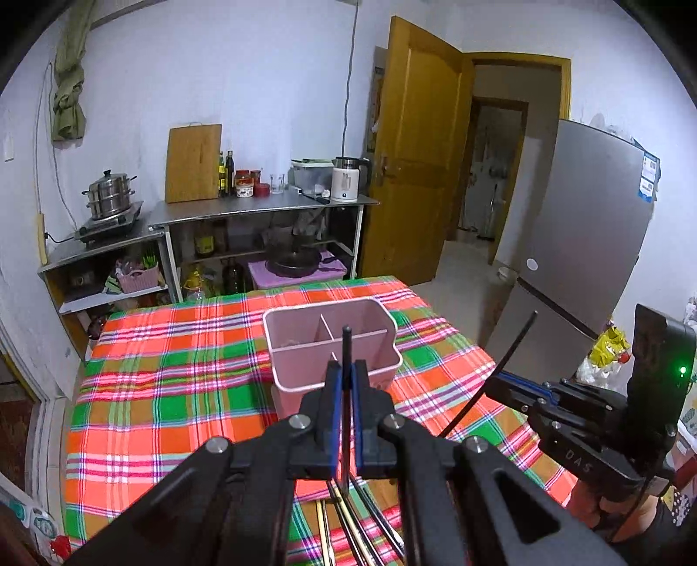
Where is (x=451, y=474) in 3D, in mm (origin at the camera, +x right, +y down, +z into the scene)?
(32, 52, 62)

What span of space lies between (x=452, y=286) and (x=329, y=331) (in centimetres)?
214.1

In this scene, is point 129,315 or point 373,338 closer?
point 373,338

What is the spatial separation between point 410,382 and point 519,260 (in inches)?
112.70

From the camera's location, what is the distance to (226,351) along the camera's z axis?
1.379ft

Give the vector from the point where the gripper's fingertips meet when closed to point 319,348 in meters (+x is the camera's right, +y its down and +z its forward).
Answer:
(-0.028, 0.021, 0.168)

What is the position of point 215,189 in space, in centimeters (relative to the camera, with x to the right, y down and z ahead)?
(-72.2, -61.5, 128.2)

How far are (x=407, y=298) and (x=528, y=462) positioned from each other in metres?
0.455

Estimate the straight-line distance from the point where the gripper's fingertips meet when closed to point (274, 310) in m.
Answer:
0.194

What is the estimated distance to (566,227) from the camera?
762 millimetres

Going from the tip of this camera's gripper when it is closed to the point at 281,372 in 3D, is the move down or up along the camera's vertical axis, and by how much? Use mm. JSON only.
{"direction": "down", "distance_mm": 49}

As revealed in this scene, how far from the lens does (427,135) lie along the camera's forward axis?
1448 mm

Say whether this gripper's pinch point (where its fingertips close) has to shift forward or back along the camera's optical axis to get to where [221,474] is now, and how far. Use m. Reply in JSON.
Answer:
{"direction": "back", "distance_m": 0.077}

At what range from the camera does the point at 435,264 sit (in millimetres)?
2188

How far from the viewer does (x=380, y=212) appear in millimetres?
1584

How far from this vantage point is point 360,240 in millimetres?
1673

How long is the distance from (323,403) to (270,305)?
0.487 meters

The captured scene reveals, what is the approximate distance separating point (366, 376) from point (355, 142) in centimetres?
187.4

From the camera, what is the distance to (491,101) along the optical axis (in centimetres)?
211.9

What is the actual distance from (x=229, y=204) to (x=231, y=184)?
0.798 feet

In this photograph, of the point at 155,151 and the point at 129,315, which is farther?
the point at 155,151

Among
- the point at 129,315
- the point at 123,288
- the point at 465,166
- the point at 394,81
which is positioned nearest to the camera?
the point at 129,315

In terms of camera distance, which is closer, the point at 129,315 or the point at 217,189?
the point at 129,315

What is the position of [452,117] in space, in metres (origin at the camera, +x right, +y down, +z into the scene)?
(0.760, -1.276, 1.453)

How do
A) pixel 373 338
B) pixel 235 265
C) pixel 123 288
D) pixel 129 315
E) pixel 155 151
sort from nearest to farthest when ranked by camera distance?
pixel 373 338 < pixel 129 315 < pixel 123 288 < pixel 155 151 < pixel 235 265

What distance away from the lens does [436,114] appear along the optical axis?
1.384 meters

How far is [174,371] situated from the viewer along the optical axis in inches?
14.07
